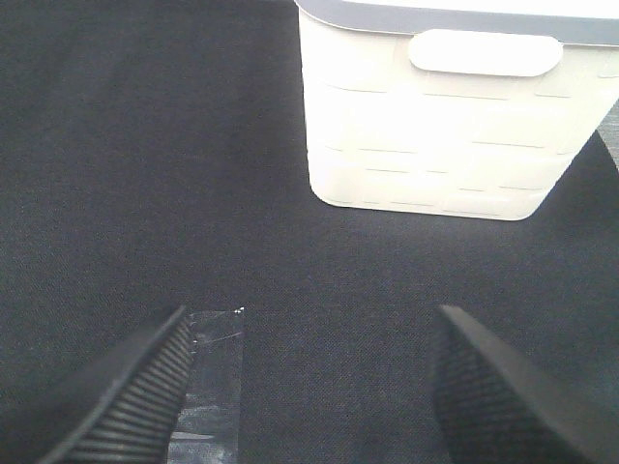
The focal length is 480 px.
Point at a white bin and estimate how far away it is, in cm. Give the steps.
Position in the image: (435, 127)
Endpoints: (305, 110), (609, 110)
Size in pixels = 609 - 305 = 304 px
Actual size ≈ 20.1 cm
Depth = focal length * actual size / size in pixels = 480 * 20.1 / 304 = 31.7 cm
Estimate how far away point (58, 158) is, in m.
0.480
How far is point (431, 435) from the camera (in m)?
0.334
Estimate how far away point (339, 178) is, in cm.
41.0
